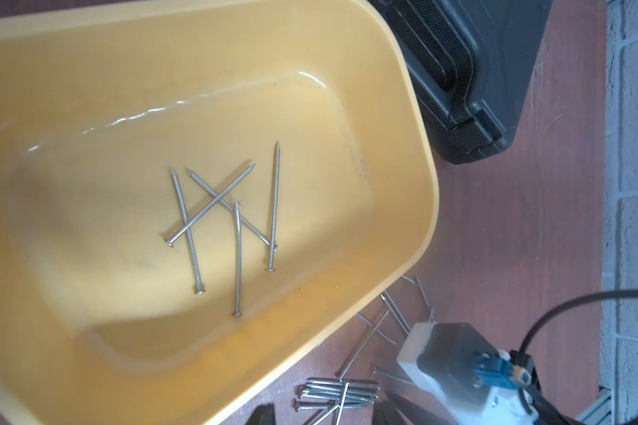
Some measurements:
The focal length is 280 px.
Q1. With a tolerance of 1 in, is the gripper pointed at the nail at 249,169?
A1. No

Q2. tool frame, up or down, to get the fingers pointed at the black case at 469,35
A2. Up

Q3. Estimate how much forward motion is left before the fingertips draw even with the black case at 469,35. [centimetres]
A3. 20.4 cm

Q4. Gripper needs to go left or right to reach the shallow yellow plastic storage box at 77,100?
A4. Left

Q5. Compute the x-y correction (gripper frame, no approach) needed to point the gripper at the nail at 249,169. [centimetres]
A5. Left 5.3 cm, up 4.7 cm

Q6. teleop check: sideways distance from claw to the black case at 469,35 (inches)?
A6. Right 4.4 in

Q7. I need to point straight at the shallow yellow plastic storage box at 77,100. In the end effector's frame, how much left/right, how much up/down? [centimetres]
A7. Left 12.2 cm, up 8.7 cm

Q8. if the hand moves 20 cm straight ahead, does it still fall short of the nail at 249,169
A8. No

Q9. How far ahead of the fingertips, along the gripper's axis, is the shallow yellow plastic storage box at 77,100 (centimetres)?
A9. 9.4 cm

